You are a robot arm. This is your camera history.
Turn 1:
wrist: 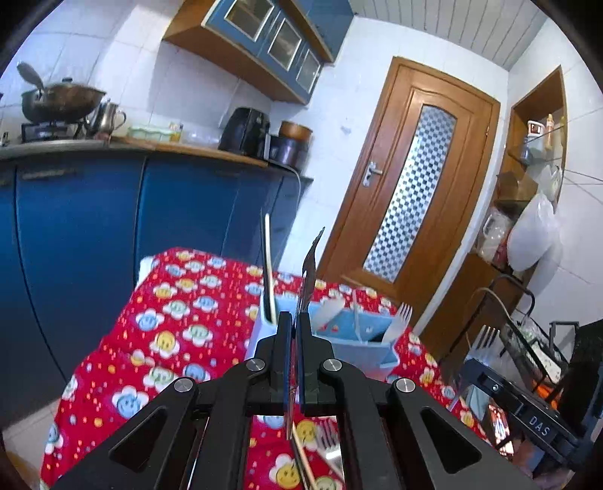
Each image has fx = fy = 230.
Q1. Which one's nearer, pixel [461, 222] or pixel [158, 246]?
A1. Pixel [158, 246].

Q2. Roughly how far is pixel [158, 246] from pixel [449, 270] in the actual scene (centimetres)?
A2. 165.6 cm.

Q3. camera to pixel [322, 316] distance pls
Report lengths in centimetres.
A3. 25.1 cm.

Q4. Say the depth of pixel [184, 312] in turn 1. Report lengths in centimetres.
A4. 31.4 cm.

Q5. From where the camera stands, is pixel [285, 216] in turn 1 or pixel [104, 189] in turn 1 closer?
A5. Pixel [104, 189] in turn 1.

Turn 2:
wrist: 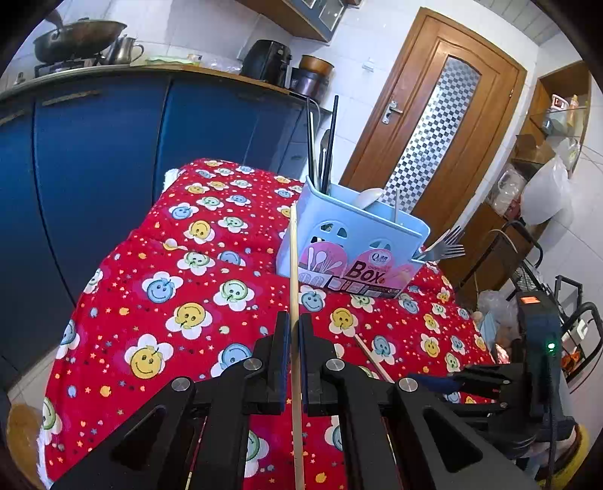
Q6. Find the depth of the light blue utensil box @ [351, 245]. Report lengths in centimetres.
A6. 24.5 cm.

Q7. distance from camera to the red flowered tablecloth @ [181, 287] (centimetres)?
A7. 20.5 cm.

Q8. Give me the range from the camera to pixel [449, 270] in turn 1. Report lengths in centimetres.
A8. 134.9 cm.

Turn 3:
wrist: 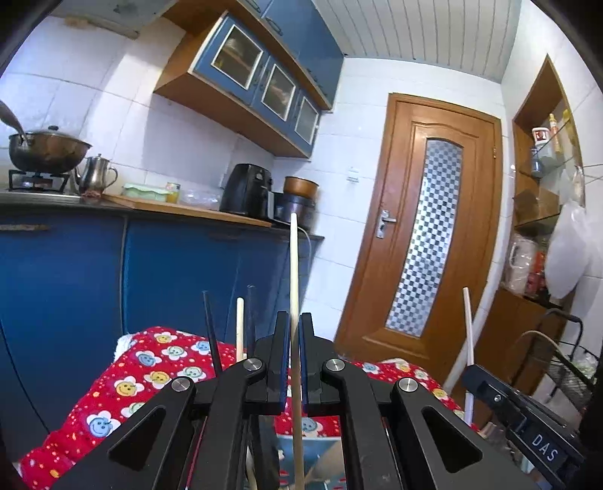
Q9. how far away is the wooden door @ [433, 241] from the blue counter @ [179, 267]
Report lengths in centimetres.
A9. 134.2 cm.

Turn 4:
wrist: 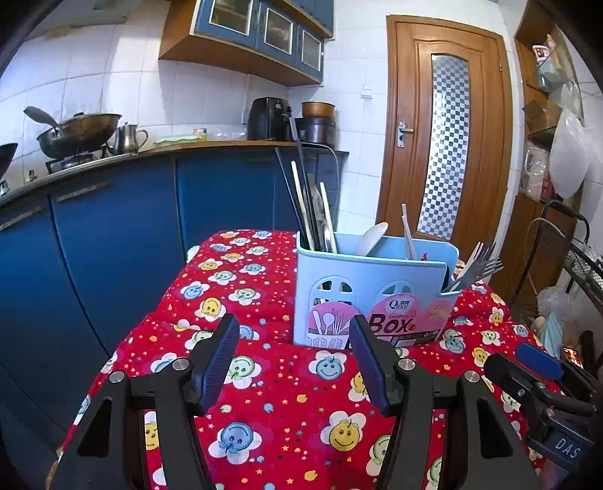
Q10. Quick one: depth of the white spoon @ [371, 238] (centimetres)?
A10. 22.3 cm.

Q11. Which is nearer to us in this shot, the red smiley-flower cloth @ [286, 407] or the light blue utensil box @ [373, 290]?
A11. The red smiley-flower cloth.

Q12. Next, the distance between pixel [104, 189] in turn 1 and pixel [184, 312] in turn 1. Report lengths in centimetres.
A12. 41.0 cm.

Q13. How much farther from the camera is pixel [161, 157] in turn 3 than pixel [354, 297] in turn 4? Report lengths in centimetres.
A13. 69.8 cm.

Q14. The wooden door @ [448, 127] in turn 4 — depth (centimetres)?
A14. 105.1 cm.

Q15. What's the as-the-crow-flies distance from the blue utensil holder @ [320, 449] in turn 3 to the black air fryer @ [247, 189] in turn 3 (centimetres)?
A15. 111.2 cm.

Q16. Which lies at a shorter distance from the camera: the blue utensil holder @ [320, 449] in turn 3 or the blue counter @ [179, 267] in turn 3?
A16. The blue utensil holder.

